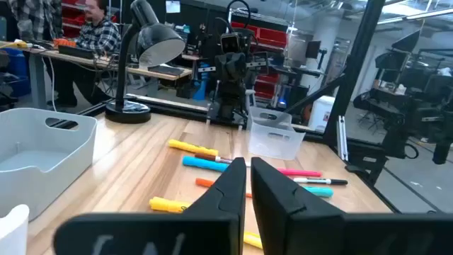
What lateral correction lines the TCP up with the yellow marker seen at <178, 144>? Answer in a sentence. To line the gripper up with the yellow marker seen at <178, 144>, it needs to move 12.7 centimetres to the left.
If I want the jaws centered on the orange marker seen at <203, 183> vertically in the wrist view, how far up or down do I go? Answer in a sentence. According to the wrist camera, the orange marker seen at <203, 183> sits relative to the claw's center line at 17.9 centimetres down.
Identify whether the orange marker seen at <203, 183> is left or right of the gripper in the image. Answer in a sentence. To reach the orange marker seen at <203, 183>, the hand has to go left.
